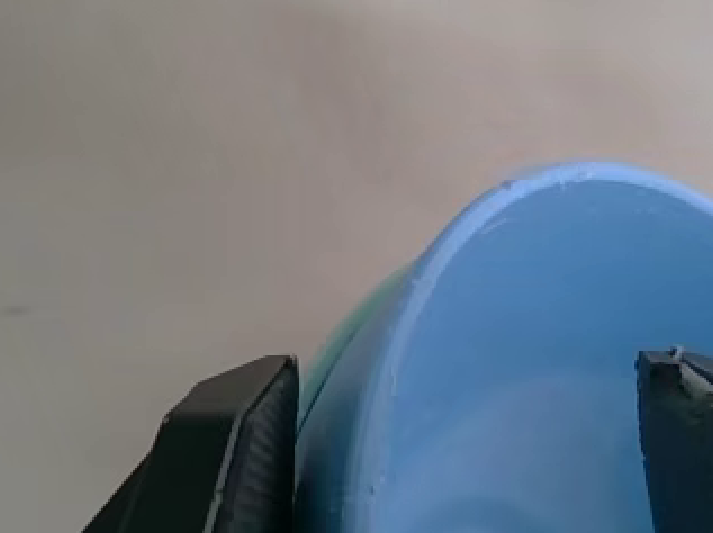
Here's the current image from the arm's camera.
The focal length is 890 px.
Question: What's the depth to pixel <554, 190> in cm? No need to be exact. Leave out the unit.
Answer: 11

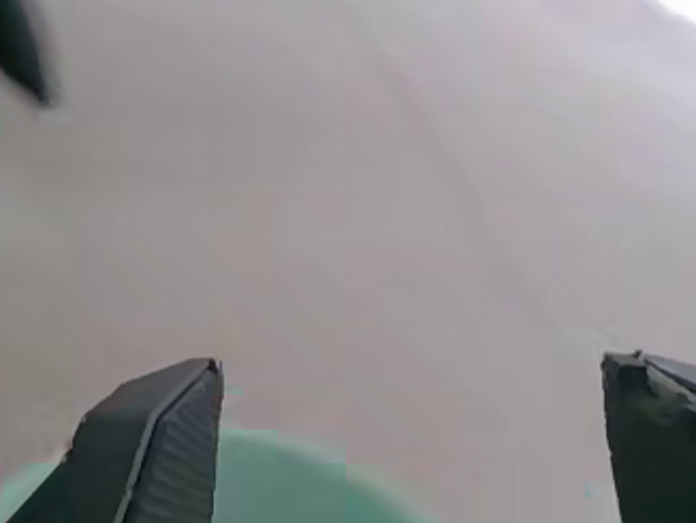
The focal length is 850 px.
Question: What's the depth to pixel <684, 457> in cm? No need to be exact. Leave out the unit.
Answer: 8

